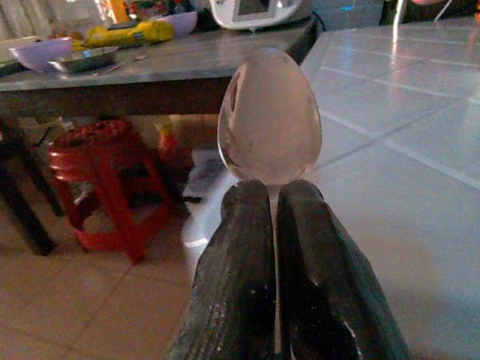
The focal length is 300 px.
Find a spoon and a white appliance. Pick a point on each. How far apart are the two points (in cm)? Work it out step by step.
Spoon: at (270, 120), depth ≈ 12.8 cm
White appliance: at (259, 11), depth ≈ 82.4 cm
Offset across the image ≈ 42.7 cm
Depth offset = 82.4 − 12.8 = 69.6 cm
Straight-line distance = √(offset across the image² + depth offset²) = √(42.7² + 69.6²) = 81.7 cm
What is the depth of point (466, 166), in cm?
17.3
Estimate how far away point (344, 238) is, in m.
0.068
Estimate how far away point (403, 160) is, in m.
0.188
